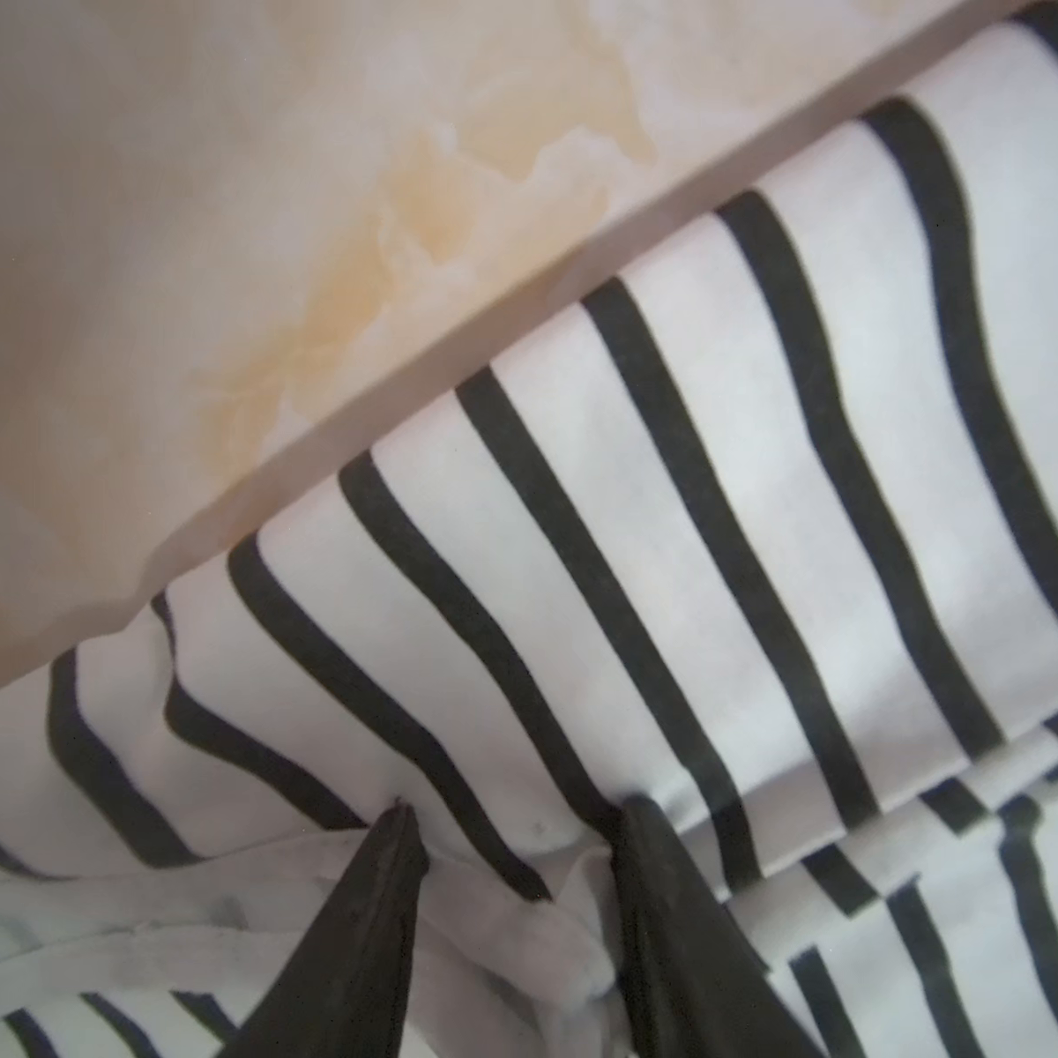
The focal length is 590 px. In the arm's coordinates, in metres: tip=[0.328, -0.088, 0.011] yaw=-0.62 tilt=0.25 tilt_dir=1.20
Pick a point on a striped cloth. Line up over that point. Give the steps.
Striped cloth: at (859, 548)
Where the gripper would land: (503, 852)
Gap right in the picture ≈ 0.047 m
Gap up in the picture ≈ 0.050 m
Picture right, in the arm's axes = (cos(yaw), sin(yaw)) = (cos(-0.62), sin(-0.62)) = (0.814, -0.581)
Picture up, in the arm's axes = (-sin(yaw), cos(yaw)) = (0.581, 0.814)
Move = gap right × picture right + gap up × picture up = 0.047 × (0.814, -0.581) + 0.050 × (0.581, 0.814) = (0.067, 0.013) m
Goal = tip + move = (0.328, -0.088) + (0.067, 0.013) = (0.395, -0.075) m
Length of the move = √(0.067² + 0.013²) = 0.068 m
Lined up before the move (within 0.02 m)? 0.068 ≥ 0.02, so no
